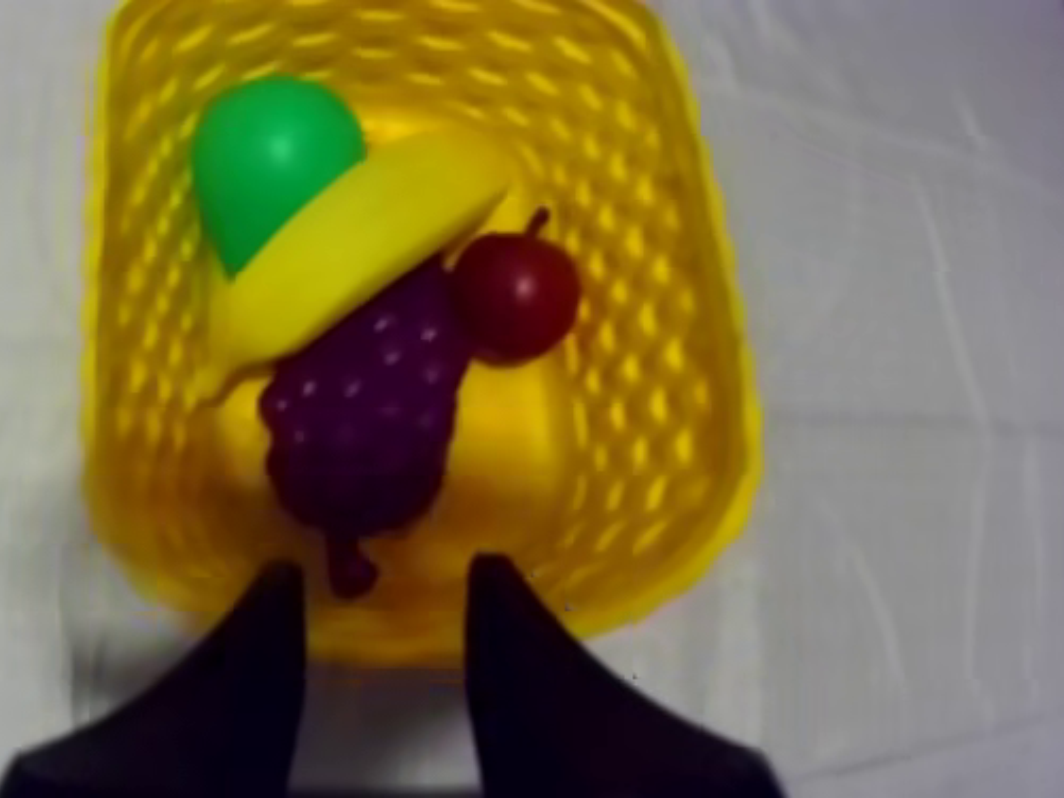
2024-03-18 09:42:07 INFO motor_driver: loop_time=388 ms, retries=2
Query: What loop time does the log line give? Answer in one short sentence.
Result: The loop time is 388 ms.
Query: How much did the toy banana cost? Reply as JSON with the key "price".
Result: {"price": "can't tell from the photo"}
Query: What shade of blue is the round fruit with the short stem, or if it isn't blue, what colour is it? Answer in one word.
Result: Red
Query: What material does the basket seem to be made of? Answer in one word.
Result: Plastic
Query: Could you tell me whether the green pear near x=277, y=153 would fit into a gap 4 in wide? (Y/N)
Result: Y
